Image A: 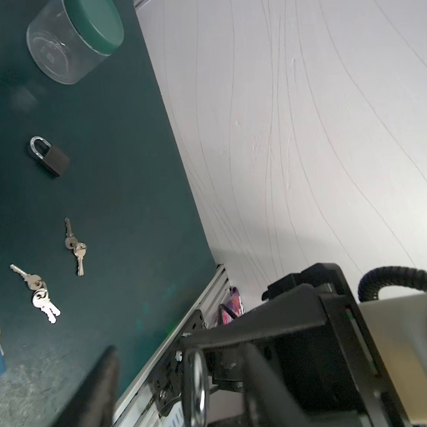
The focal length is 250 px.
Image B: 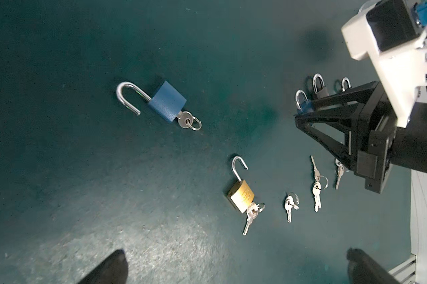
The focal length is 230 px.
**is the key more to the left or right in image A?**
Left.

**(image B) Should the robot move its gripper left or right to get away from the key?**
Left.

